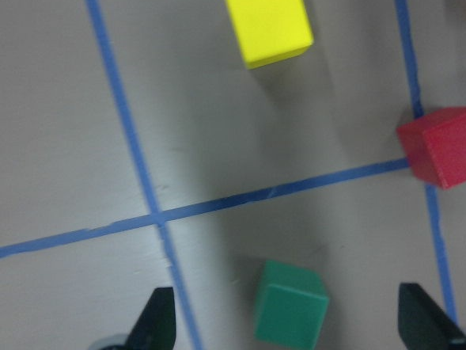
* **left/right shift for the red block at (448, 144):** Right: 12.8cm.
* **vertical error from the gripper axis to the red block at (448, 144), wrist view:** Up: 5.7cm.
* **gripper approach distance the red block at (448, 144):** 11.6cm.
